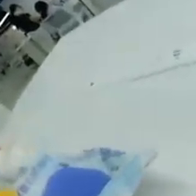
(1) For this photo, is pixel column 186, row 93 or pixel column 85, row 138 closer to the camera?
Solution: pixel column 186, row 93
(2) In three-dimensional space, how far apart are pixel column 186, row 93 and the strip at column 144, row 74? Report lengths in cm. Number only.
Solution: 10.4
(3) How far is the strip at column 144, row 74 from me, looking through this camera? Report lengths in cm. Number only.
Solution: 33.0
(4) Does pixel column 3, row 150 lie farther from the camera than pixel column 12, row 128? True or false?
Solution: False.
